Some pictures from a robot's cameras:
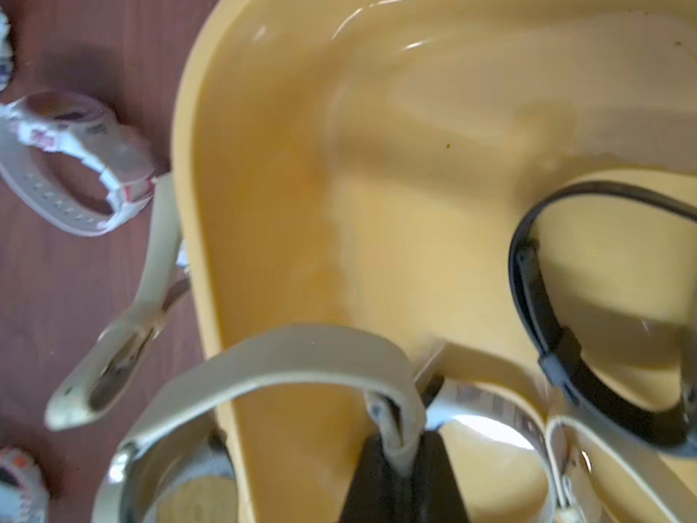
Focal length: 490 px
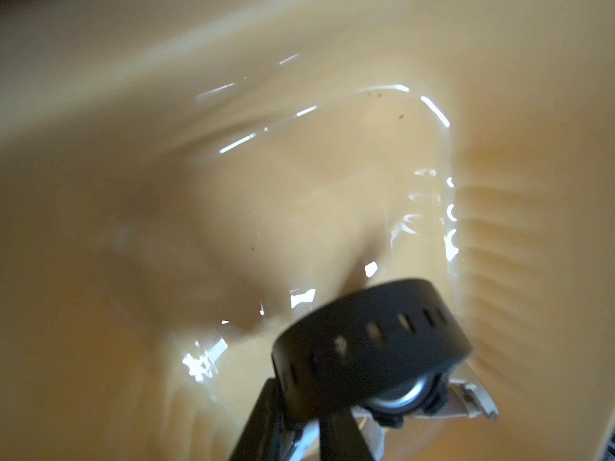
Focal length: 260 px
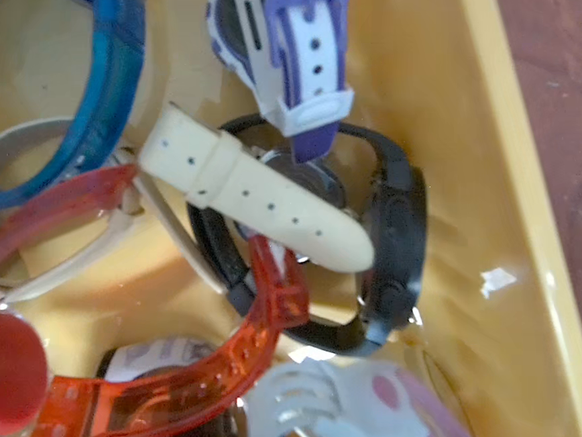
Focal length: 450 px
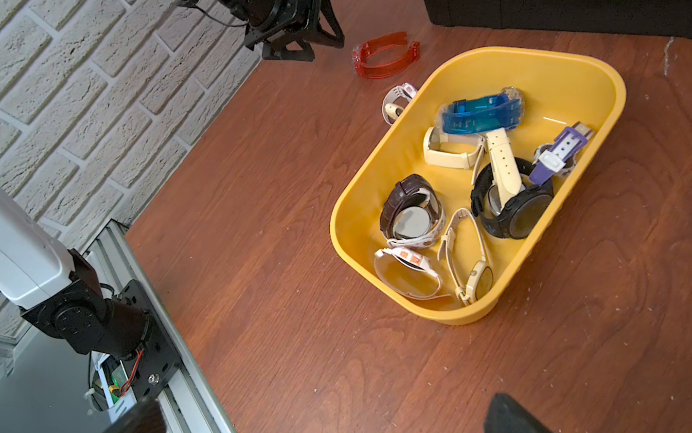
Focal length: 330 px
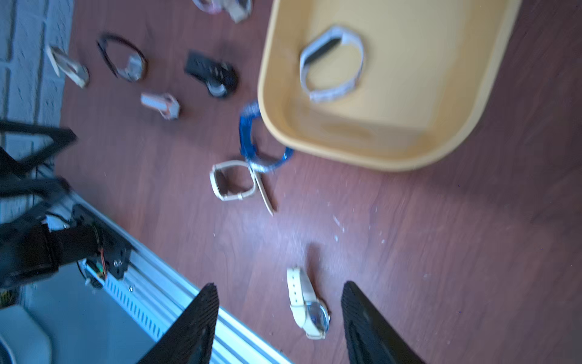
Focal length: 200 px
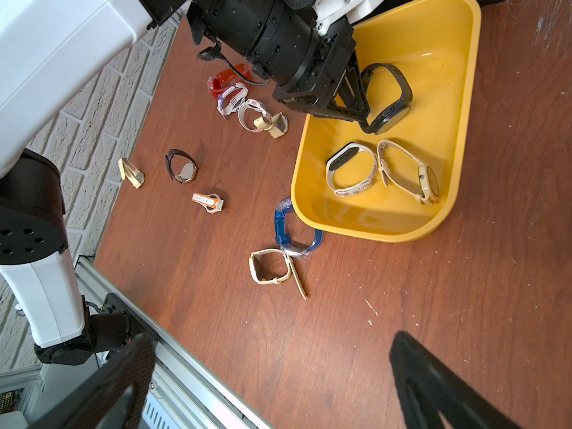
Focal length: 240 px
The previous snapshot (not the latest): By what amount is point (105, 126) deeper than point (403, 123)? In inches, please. 7.9 inches
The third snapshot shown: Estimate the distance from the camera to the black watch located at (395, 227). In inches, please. 4.7 inches
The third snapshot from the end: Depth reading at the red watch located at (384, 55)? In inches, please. 19.9 inches
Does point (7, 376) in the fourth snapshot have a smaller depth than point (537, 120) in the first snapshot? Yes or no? No
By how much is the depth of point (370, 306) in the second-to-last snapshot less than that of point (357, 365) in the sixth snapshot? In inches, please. 7.9 inches
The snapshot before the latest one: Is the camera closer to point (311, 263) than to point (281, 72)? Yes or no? No
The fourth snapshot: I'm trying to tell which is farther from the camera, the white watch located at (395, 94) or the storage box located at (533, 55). The white watch
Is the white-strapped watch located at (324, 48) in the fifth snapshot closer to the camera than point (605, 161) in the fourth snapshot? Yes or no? Yes
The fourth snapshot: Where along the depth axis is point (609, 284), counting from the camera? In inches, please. 10.1 inches
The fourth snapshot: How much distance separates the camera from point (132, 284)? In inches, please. 19.6 inches
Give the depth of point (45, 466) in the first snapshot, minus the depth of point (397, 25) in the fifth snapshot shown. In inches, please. 3.4 inches
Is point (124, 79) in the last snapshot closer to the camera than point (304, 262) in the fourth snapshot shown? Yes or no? No
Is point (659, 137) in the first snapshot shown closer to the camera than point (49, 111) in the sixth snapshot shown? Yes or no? Yes
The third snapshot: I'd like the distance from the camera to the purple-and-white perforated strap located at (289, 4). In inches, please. 3.7 inches
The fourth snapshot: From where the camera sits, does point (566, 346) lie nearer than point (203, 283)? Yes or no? Yes
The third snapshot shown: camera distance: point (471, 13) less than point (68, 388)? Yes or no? Yes
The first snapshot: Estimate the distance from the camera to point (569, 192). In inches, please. 5.8 inches
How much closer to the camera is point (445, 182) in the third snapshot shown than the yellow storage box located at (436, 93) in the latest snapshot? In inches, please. 6.9 inches
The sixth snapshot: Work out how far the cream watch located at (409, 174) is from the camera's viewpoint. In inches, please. 11.5 inches
